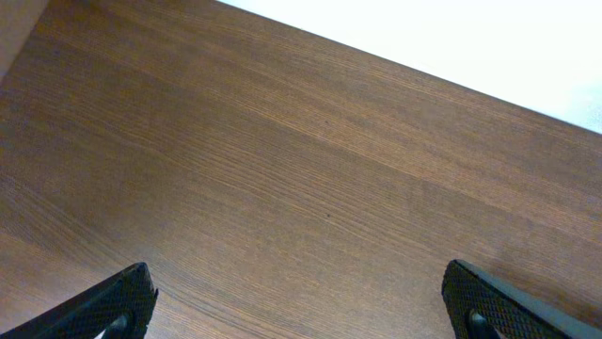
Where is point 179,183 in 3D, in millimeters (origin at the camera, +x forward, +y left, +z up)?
(418, 169, -17)

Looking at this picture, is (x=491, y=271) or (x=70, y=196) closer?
(x=491, y=271)

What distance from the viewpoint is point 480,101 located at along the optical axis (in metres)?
0.429

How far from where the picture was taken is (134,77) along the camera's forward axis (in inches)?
17.63

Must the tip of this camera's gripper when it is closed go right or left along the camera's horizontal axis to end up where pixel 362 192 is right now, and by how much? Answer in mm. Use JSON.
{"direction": "right", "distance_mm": 81}

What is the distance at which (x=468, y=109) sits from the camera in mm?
427

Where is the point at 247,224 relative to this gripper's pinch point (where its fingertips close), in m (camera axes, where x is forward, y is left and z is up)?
(0.310, 0.071, -0.038)

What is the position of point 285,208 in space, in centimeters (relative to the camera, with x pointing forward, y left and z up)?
(40.8, 2.3, -5.1)

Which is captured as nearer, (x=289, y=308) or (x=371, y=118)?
(x=289, y=308)

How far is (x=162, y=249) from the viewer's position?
0.402 m

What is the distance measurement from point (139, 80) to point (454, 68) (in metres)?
0.446

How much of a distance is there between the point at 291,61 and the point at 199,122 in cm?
15.9

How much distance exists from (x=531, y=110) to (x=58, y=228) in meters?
0.674

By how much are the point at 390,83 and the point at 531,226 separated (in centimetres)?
26.7

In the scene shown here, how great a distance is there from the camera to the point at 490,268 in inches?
15.28

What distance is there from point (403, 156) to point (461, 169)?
0.079 meters

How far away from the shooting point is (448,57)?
39.3 centimetres

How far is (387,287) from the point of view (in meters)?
0.387

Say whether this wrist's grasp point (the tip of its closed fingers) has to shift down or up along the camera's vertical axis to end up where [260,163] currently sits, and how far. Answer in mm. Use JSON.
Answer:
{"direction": "up", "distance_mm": 43}

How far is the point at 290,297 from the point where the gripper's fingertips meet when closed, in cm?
32.0

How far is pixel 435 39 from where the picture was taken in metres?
0.368

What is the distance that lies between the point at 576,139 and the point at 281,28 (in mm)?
444

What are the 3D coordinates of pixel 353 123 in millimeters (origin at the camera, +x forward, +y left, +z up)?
(427, -71, 65)

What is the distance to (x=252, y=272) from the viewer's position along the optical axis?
395 mm
